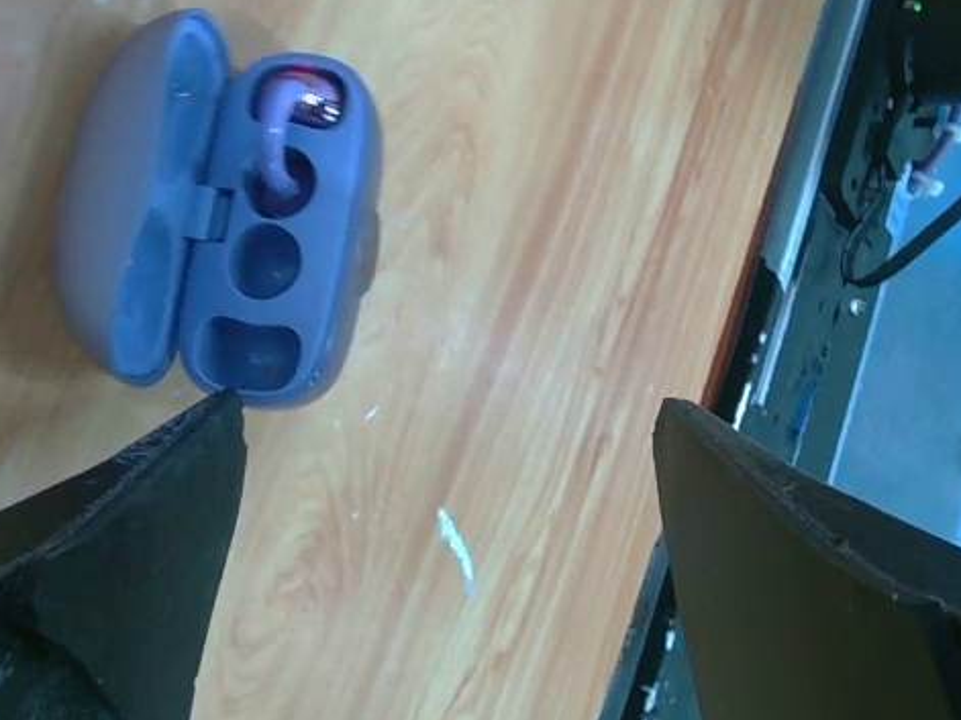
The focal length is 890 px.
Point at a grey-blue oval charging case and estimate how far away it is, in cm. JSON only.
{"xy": [203, 276], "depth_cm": 14.5}
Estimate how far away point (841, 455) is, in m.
0.459
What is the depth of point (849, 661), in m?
0.078
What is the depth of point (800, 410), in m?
0.411
